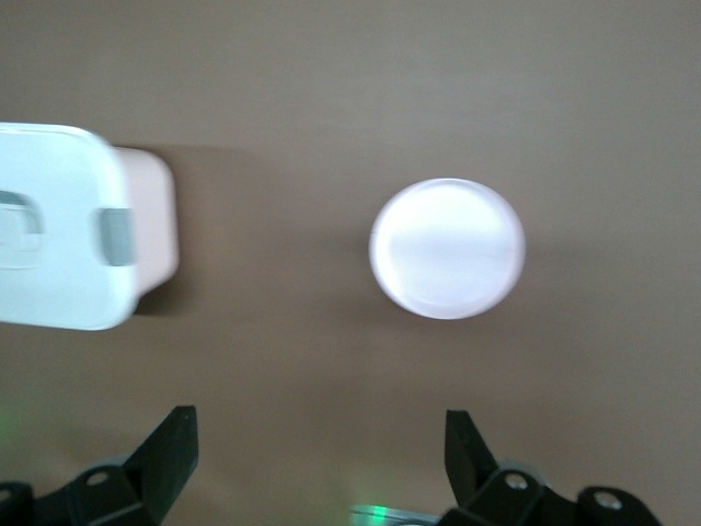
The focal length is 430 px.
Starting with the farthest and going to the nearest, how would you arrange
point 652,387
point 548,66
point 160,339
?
point 160,339, point 652,387, point 548,66

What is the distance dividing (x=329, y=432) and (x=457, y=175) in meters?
0.429

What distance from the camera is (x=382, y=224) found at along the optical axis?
21.96 inches

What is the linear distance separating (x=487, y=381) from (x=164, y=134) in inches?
22.65

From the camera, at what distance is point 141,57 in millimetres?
579

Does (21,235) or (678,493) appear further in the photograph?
(678,493)

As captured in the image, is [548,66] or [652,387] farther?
[652,387]

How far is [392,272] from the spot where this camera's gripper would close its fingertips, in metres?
0.421

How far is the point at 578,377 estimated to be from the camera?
56.9 cm

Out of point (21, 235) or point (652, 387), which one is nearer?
point (21, 235)

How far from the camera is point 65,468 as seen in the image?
2.580ft

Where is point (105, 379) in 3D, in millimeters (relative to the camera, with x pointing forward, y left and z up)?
(719, 424, -196)

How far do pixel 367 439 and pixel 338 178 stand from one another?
39.7 centimetres

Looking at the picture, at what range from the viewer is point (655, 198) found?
0.503 meters

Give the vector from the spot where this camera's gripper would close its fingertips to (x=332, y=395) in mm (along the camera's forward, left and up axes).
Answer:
(481, 21, -138)

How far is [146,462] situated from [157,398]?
0.676m

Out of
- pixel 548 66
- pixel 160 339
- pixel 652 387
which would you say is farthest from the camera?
pixel 160 339

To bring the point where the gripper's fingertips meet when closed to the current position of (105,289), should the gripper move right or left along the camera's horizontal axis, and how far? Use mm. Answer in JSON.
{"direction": "left", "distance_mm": 277}

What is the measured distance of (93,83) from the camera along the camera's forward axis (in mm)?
601

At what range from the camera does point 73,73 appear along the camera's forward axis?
60.3 cm

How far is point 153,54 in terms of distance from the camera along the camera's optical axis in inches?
22.62

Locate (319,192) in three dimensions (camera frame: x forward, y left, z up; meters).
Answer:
(0.577, 0.046, 0.099)

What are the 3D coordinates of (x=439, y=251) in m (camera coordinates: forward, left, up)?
(0.562, -0.115, 0.018)

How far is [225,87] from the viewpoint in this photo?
56.7cm

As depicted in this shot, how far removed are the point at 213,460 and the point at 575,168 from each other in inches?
27.97

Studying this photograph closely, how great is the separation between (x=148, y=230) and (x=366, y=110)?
32.0cm

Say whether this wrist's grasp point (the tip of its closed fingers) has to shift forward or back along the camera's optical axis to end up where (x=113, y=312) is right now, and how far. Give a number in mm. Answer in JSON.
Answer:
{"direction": "forward", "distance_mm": 332}
